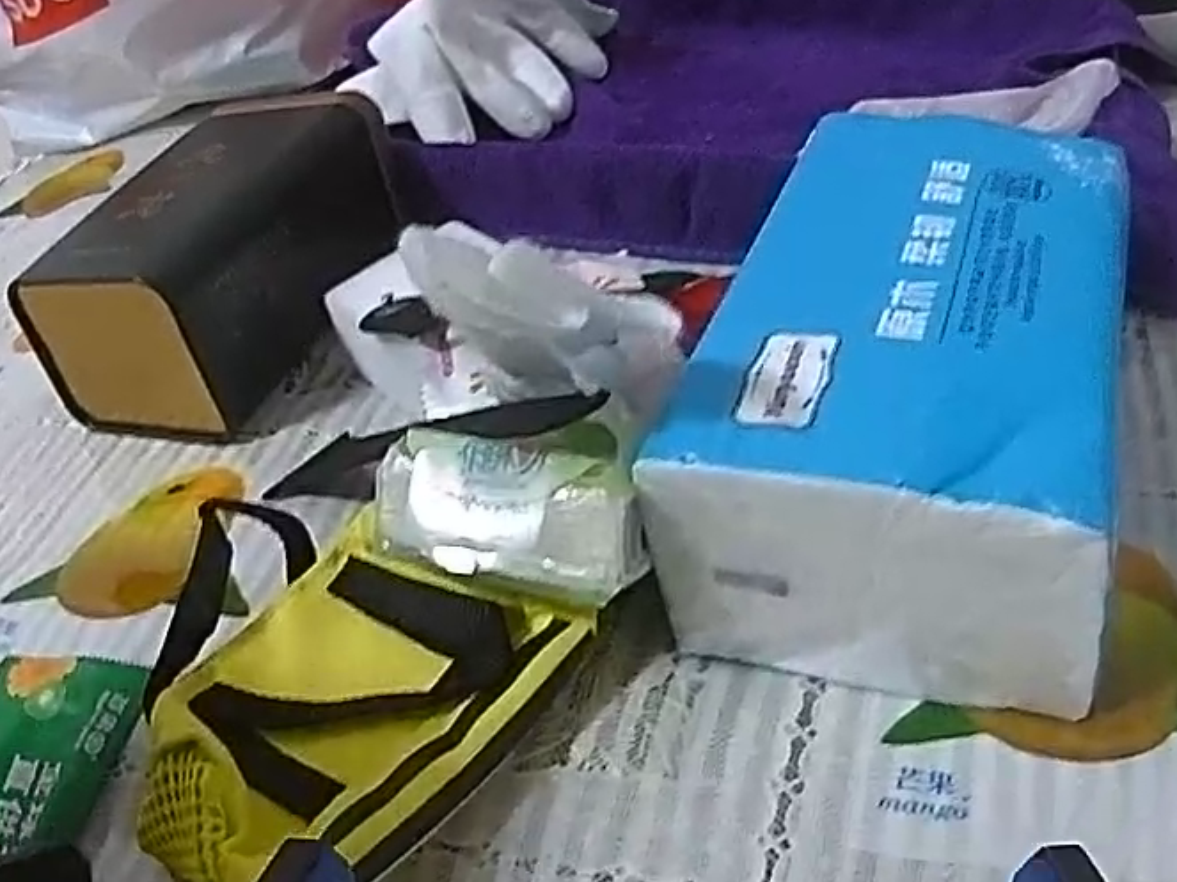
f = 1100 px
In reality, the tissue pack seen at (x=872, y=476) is 3.2 inches wide.
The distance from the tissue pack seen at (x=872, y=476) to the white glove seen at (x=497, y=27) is 13.1 inches.
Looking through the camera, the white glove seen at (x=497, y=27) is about 16.4 inches away.
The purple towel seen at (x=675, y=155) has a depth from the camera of 12.9 inches.
